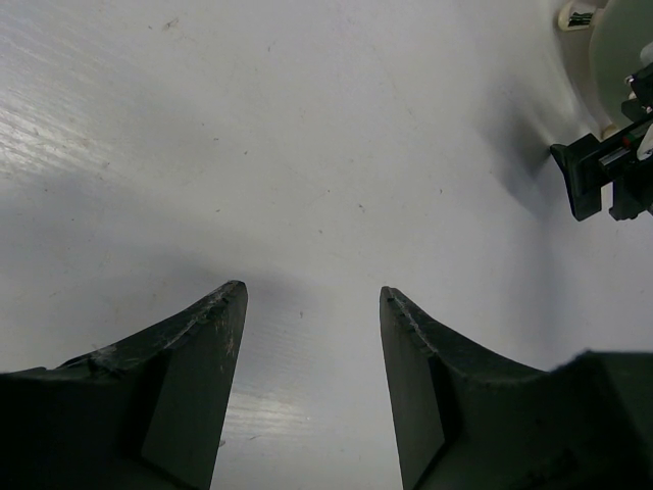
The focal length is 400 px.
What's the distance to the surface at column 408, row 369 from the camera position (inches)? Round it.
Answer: 4 inches
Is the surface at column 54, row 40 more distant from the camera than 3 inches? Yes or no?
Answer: yes
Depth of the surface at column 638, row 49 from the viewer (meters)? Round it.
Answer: 0.33 meters
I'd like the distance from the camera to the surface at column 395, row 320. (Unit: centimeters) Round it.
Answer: 11 centimeters
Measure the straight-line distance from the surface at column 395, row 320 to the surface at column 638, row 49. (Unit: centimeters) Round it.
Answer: 37 centimeters
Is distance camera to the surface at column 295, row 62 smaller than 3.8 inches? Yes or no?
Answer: no
